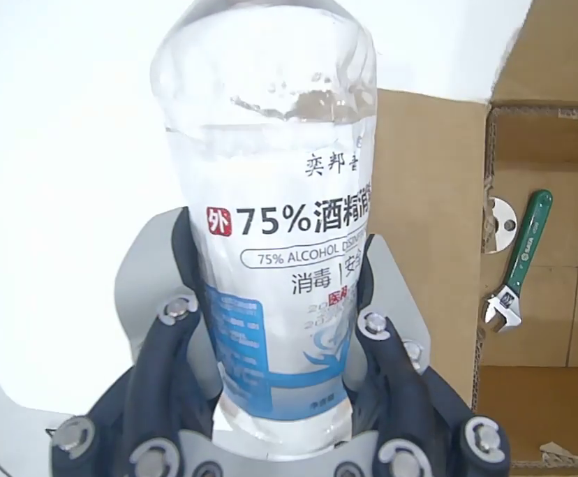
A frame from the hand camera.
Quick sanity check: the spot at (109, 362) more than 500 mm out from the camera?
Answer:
no
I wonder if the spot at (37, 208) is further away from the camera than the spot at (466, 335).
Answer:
yes
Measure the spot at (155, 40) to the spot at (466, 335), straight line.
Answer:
In the real scene, the spot at (155, 40) and the spot at (466, 335) are separated by 422 mm, point to point.
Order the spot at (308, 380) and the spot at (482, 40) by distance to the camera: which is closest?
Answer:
Checking the spot at (308, 380) against the spot at (482, 40), the one with less depth is the spot at (308, 380).
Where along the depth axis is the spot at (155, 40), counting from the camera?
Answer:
The spot at (155, 40) sits 372 mm from the camera.
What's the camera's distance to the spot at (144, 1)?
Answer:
The range from the camera to the spot at (144, 1) is 370 mm.
